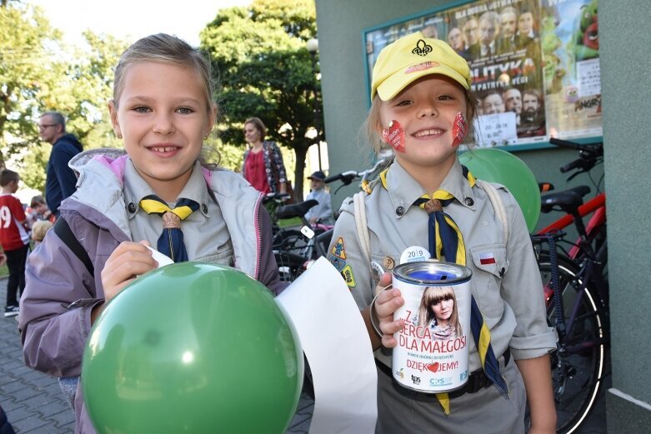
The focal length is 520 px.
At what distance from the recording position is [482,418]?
1.57 meters

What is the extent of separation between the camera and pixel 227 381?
88cm

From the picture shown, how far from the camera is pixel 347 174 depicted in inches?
186

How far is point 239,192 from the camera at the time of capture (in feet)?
5.51

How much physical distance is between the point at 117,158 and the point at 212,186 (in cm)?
30

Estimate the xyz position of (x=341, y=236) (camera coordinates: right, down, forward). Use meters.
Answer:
(0.05, 0.06, 1.65)

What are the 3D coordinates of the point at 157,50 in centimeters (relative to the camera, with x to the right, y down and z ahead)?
(-49, -48, 150)

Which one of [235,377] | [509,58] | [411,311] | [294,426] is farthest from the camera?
[509,58]

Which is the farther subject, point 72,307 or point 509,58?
point 509,58

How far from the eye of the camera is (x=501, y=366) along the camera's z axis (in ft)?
5.13

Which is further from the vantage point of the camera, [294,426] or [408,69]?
[294,426]

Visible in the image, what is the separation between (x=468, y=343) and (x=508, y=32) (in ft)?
14.3

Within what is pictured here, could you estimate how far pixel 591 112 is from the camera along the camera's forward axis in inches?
173

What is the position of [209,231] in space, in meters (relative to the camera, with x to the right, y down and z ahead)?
(-0.36, 0.05, 1.59)

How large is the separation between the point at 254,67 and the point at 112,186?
19.2m

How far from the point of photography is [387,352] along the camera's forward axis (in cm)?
157

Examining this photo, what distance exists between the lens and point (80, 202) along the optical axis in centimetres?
140

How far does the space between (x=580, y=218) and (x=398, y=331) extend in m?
2.60

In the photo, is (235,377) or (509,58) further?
(509,58)

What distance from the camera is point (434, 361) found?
121 cm

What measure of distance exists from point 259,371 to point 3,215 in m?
7.99

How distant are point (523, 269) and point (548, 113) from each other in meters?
3.52

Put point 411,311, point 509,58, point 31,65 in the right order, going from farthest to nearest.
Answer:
point 31,65
point 509,58
point 411,311
